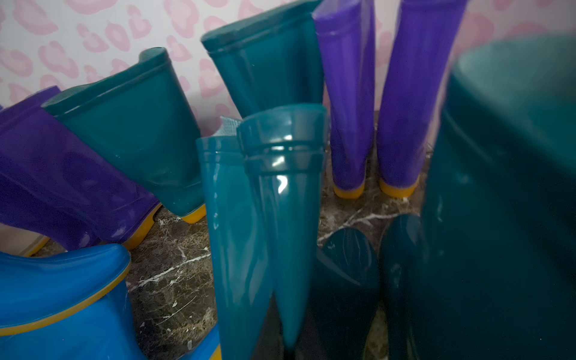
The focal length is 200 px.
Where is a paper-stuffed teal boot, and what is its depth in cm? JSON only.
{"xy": [129, 114], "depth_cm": 27.5}
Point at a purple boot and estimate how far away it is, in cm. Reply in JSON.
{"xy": [46, 160], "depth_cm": 29.5}
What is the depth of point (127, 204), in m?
0.402
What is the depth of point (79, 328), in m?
0.253
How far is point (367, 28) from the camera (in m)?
0.223
